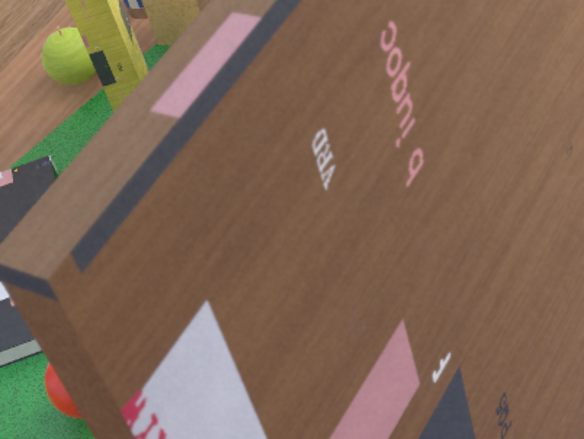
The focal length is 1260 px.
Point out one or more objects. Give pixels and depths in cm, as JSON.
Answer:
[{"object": "box", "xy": [102, 19], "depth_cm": 118.3}]

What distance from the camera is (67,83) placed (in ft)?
4.427

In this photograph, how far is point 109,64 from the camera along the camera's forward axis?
1.219m

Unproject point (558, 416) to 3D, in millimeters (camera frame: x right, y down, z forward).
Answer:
(149, 110, 702)

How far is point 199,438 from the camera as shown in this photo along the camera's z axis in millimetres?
381

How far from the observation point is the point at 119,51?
3.972 feet

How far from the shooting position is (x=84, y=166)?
330 mm

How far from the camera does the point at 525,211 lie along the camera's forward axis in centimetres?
57.8

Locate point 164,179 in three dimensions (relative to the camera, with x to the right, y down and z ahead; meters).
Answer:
(-0.034, -0.011, 0.335)

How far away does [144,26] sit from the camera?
1.414 meters

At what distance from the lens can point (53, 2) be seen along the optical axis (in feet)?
5.876
